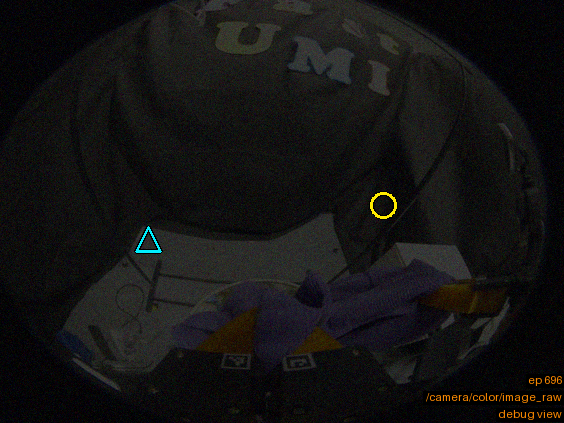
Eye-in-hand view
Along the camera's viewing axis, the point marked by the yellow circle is 111.1cm out.
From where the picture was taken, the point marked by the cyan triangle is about 101.0cm away.
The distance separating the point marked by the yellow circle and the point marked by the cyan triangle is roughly 158.4cm.
